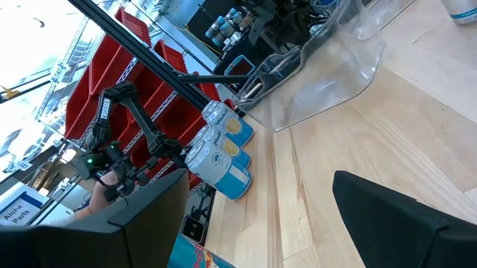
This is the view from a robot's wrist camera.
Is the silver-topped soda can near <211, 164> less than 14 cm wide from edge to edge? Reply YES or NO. YES
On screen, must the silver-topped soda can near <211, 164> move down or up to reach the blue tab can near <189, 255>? down
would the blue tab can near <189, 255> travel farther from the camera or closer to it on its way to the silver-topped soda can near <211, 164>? farther
